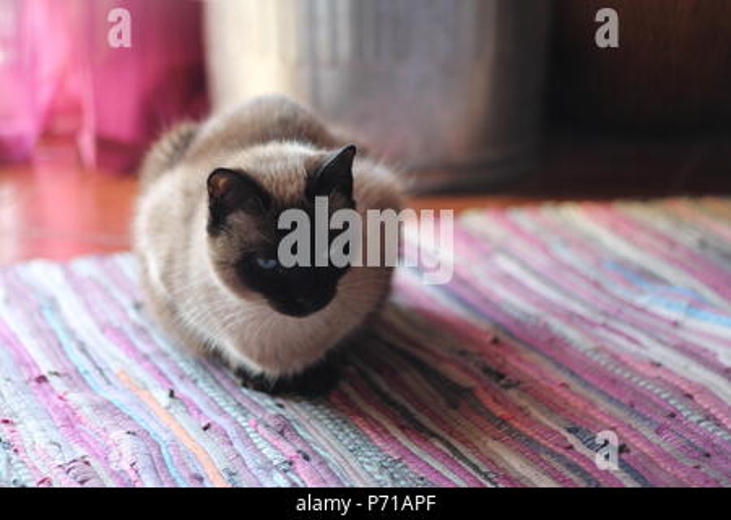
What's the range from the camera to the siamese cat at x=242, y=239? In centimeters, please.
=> ~98 centimetres
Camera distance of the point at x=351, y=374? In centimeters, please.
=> ~108 centimetres
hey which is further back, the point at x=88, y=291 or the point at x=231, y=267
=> the point at x=88, y=291
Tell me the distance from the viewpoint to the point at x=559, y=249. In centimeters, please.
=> ~131 centimetres
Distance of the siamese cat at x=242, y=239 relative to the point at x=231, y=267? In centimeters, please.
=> ~2 centimetres
